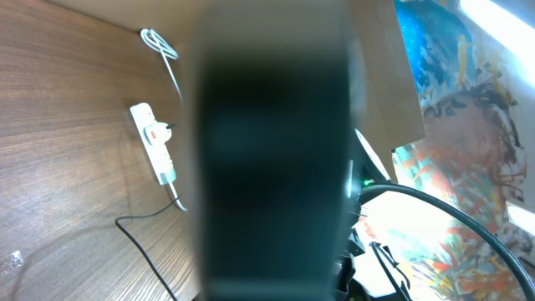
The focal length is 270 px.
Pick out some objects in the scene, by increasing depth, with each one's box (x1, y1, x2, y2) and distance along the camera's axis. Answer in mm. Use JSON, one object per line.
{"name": "white power plug", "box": [145, 122, 171, 145], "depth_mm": 630}
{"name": "white power strip", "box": [130, 103, 176, 185], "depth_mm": 637}
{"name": "coiled white cable", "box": [140, 28, 183, 103], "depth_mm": 796}
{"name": "cardboard box", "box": [51, 0, 425, 182], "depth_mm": 990}
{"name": "colorful abstract painting", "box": [357, 0, 535, 301], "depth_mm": 2476}

